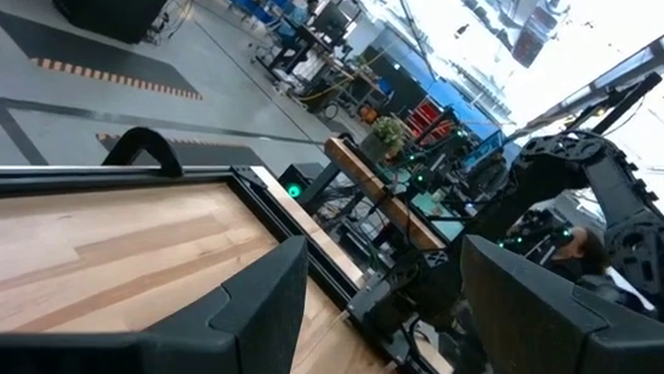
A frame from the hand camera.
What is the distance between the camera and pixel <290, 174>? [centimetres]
It's roughly 234.2 cm from the lens.
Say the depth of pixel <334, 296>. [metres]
I'd say 0.664 m.
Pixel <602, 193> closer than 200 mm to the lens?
no
